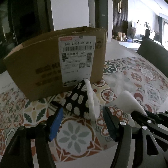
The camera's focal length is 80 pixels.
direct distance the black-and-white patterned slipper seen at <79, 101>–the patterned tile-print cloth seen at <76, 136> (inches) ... 3.0
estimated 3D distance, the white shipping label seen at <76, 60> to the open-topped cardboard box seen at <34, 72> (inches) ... 3.7
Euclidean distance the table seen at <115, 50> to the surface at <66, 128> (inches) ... 18.9
